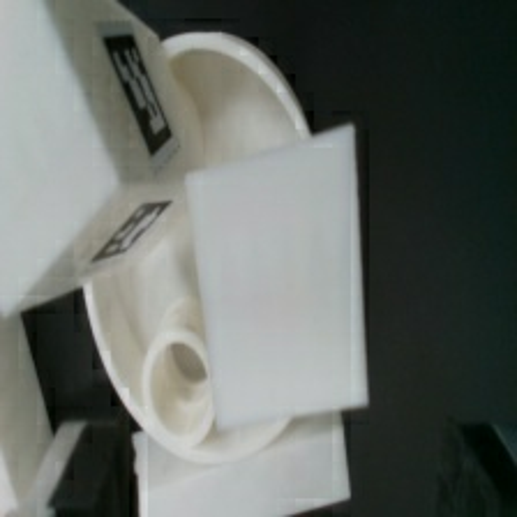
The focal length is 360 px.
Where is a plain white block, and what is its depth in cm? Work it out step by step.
Location: (278, 231)
Opposite edges: (202, 288), (357, 268)
Size in pixels = √((357 - 202)² + (288 - 268)²) = 156 px
Actual size ≈ 3.3 cm
Distance = focal length × actual size / size in pixels = 360 × 3.3 / 156 = 7.6 cm
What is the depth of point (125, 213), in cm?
9.4
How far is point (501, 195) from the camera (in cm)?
16.5
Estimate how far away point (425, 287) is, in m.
0.175
